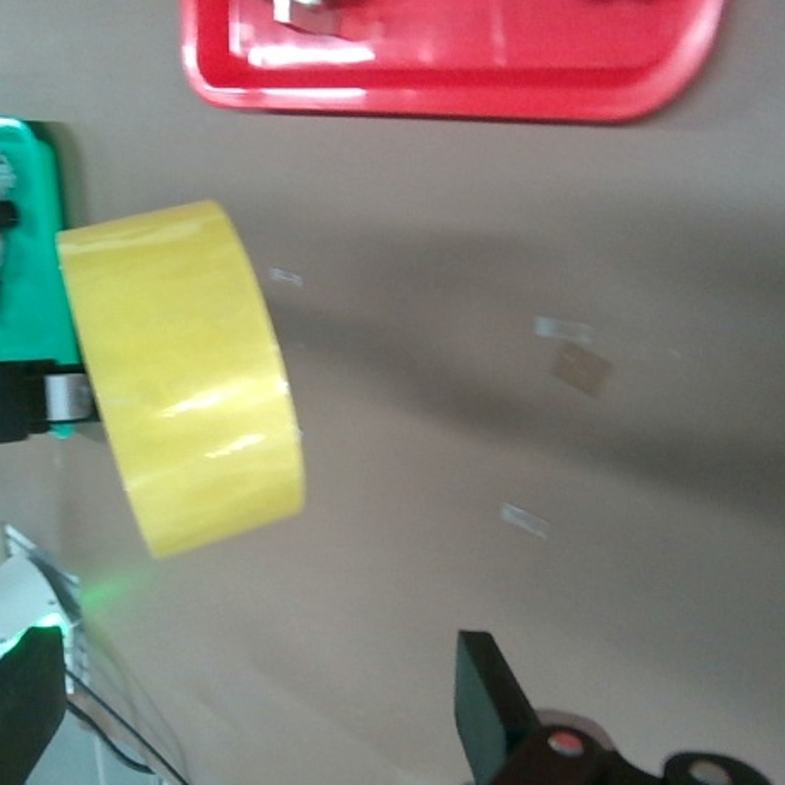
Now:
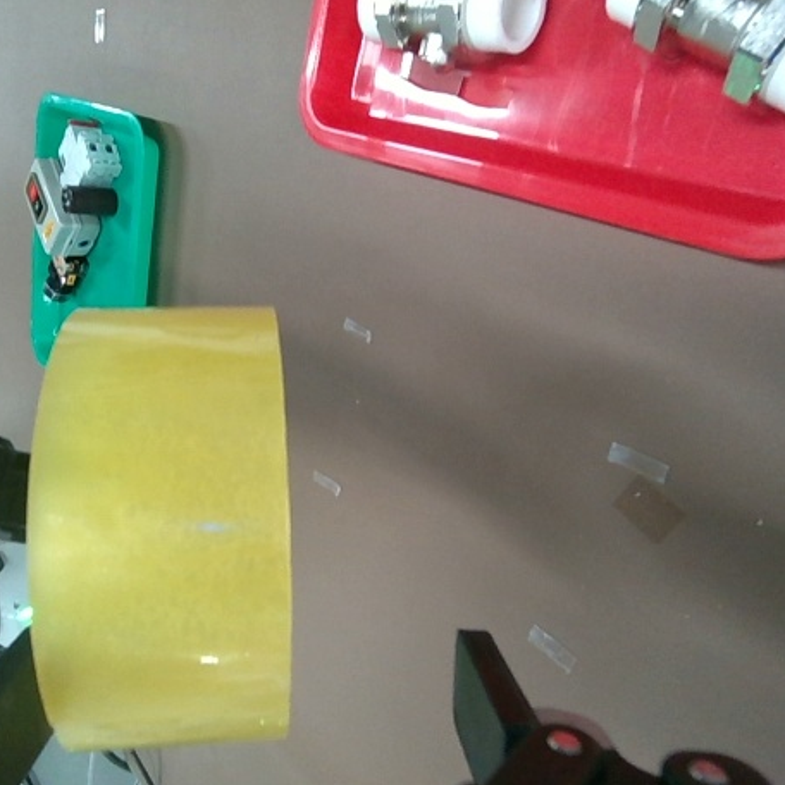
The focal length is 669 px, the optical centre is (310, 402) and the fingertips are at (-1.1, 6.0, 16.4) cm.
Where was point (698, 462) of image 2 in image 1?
[613, 315]
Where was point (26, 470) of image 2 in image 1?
[42, 374]
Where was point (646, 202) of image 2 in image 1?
[519, 92]
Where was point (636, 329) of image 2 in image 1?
[534, 210]
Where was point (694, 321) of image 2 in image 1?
[583, 190]
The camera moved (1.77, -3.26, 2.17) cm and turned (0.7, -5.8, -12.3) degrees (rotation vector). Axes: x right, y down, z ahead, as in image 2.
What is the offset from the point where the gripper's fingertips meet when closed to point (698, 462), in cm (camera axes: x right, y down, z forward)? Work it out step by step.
Same point in image 1: (613, 315)
Lens distortion: small
Corrected for the turn = (613, 315) rotated by (-0.7, 5.8, 12.3) degrees = (710, 396)
Disparity in y = 396 − 462 = -66 px
Pixels from centre = 396 − 402 = -6 px
Depth = (focal length × move down − pixels from centre × move ahead) ÷ disparity = (669 × (-3.26) − (-6) × 2.17) ÷ (-66) = (-2180.94 − (-13.02)) ÷ (-66) = -2167.92 ÷ (-66) = 32.8 cm
Right of the camera ≈ 19.2 cm
Down from the camera ≈ 3.0 cm
Offset = (right, down, depth) − fingertips = (19.2, 3.0, 32.8) − (-1.1, 6.0, 16.4) = (20.3, -3.0, 16.4) cm
Between the fingers? no
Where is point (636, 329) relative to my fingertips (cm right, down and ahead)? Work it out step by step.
Same point in image 1: (534, 210)
Lens distortion: small
Corrected for the turn = (534, 210) rotated by (-0.7, 5.8, 12.3) degrees = (648, 272)
Disparity in y = 272 − 329 = -57 px
Pixels from centre = 272 − 402 = -130 px
Depth = (focal length × move down − pixels from centre × move ahead) ÷ disparity = (669 × (-3.26) − (-130) × 2.17) ÷ (-57) = (-2180.94 − (-282.1)) ÷ (-57) = -1898.84 ÷ (-57) = 33.3 cm
Right of the camera = (x − centre x) × depth ÷ focal length = (636 − 310) × 33.3 ÷ 669 = 16.2 cm
Down from the camera = (y − centre y) × depth ÷ focal length = (329 − 402) × 33.3 ÷ 669 = -3.6 cm
Offset = (right, down, depth) − fingertips = (16.2, -3.6, 33.3) − (-1.1, 6.0, 16.4) = (17.3, -9.6, 16.9) cm
Between the fingers? no
